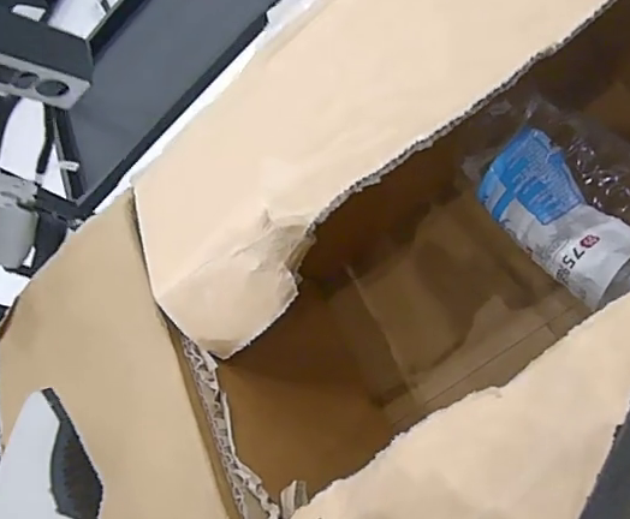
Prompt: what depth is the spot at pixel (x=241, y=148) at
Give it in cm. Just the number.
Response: 24.6

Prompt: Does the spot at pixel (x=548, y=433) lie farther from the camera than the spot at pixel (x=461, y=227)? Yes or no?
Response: No

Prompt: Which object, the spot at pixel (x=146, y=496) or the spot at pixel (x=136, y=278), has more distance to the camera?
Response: spot at pixel (x=136, y=278)

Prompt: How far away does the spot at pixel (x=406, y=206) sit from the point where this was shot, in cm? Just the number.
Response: 37.7

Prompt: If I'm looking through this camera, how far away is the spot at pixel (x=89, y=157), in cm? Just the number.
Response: 97.8

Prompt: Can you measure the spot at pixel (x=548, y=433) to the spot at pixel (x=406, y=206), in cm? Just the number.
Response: 24.6

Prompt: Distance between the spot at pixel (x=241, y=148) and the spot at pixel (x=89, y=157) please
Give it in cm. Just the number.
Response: 80.8

